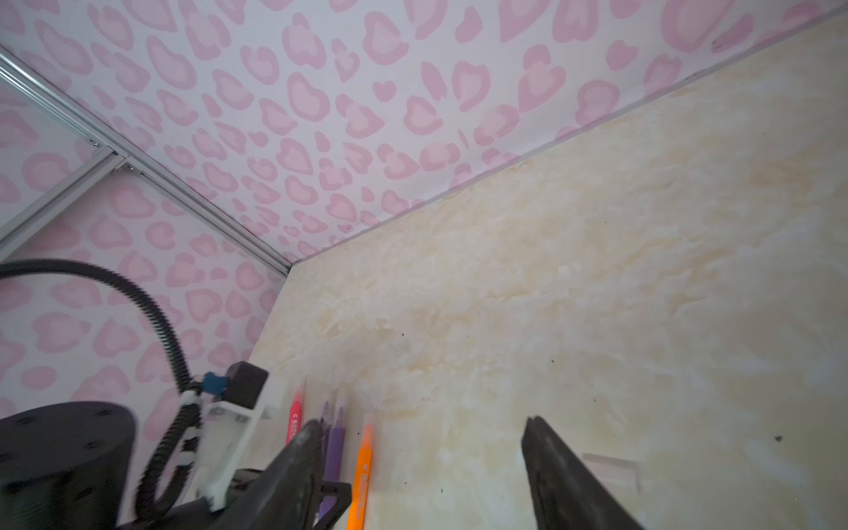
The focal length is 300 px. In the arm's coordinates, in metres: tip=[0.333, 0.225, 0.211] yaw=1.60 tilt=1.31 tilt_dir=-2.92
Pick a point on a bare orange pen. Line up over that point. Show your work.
Bare orange pen: pixel (366, 449)
Where the gripper would land: (581, 512)
Offset right in the image ≈ -0.205 m
Offset up in the image ≈ 0.066 m
Image right, in the arm's axes = (cos(yaw), sin(yaw)) = (cos(1.60), sin(1.60)) = (-0.029, 1.000)
Image up, in the arm's axes = (-sin(yaw), cos(yaw)) = (-1.000, -0.029)
Move = offset right × image right + offset up × image up = -0.205 × (-0.029, 1.000) + 0.066 × (-1.000, -0.029) = (-0.060, -0.207) m
Target = tip + move = (0.333, 0.225) + (-0.060, -0.207) = (0.273, 0.018) m
Length of the move = √((-0.060)² + (-0.207)²) = 0.216 m
Lined up to begin with (within 0.02 m)? 0.216 ≥ 0.02, so no
